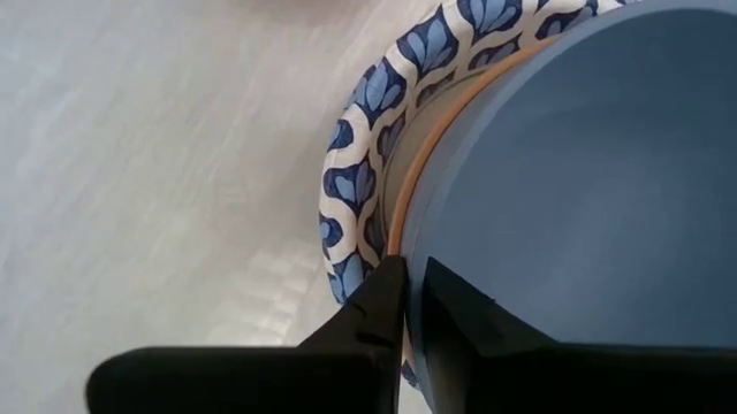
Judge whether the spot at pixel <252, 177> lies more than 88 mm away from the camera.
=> yes
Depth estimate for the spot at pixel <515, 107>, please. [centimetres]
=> 11.0 cm
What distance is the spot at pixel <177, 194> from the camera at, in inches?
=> 7.0 in
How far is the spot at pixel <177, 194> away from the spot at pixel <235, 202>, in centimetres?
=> 2.7 cm
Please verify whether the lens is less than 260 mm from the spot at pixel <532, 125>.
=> yes
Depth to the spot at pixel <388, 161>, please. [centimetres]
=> 15.2 cm
